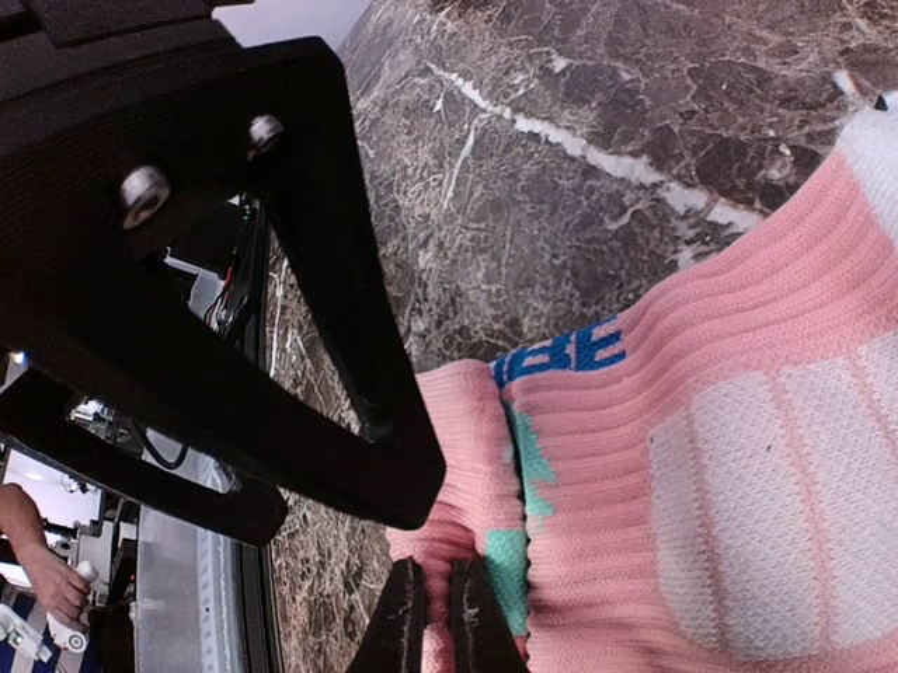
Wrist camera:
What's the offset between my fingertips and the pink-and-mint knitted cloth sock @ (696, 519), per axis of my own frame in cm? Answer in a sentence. I can touch the pink-and-mint knitted cloth sock @ (696, 519) with my fingertips by moving 3.8 cm to the right, 3.7 cm up and 1.9 cm back.
